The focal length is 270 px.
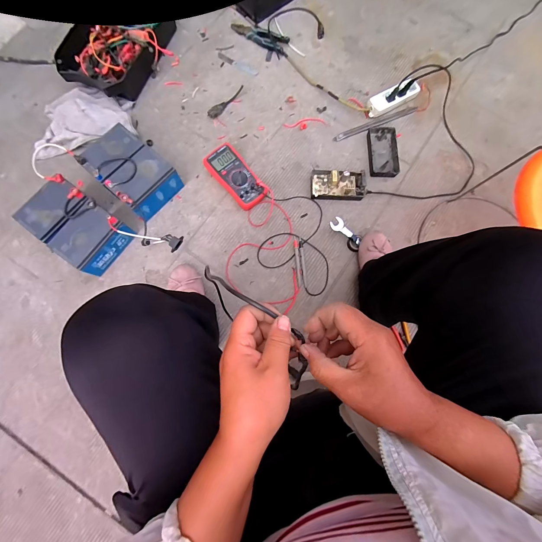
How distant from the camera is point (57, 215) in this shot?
64.7 cm

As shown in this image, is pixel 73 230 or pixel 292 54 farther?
pixel 292 54

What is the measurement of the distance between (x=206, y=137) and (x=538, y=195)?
0.796 metres

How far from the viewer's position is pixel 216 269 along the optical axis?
725 mm

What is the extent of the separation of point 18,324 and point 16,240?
0.224m

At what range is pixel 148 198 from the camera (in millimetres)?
695

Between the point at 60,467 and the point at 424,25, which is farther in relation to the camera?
the point at 424,25

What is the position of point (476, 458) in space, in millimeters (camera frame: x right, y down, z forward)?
(165, 150, 215)

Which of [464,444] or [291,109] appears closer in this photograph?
[464,444]

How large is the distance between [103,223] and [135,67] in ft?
1.631

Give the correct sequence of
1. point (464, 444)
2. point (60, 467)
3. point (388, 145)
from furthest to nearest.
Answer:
1. point (388, 145)
2. point (60, 467)
3. point (464, 444)

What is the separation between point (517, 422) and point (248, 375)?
0.867 feet

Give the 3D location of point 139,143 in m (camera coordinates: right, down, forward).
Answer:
(-0.340, -0.329, 0.695)

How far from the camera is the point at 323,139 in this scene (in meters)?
0.815

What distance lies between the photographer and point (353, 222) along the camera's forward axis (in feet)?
2.508

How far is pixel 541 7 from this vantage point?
94.0 cm

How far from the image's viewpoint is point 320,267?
0.735 m

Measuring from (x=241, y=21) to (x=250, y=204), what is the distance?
0.663 metres

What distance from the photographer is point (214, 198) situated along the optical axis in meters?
0.773

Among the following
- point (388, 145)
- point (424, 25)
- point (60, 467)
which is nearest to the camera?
point (60, 467)

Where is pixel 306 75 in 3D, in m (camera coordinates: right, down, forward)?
(0.113, -0.620, 0.854)

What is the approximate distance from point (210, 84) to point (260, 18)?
0.293 m

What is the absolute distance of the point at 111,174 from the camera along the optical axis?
26.50 inches
